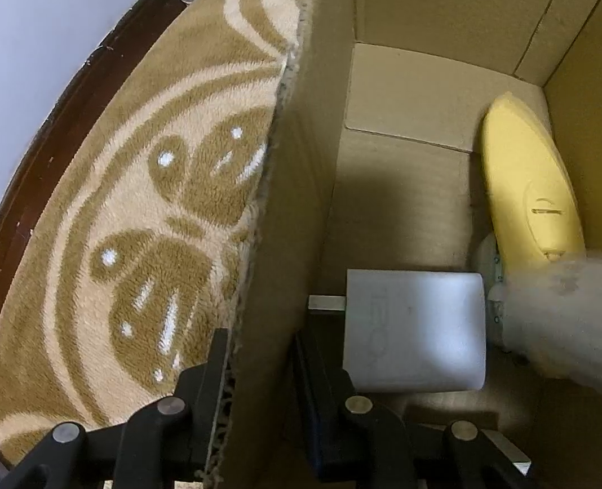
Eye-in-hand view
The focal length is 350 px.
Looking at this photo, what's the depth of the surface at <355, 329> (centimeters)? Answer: 13.1 cm
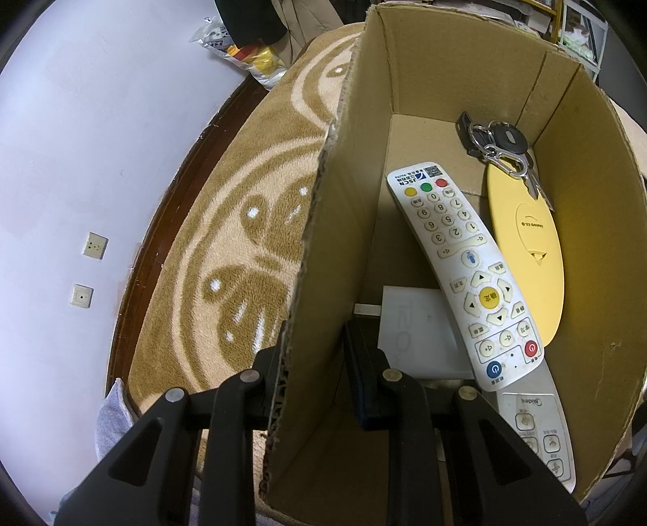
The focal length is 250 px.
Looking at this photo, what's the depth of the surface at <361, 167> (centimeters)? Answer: 10.4 cm
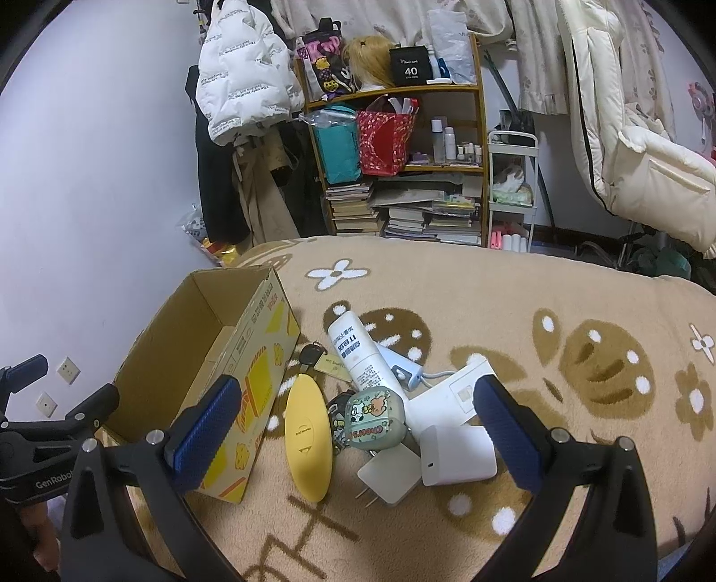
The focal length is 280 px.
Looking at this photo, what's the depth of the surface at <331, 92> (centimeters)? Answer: 86.7 cm
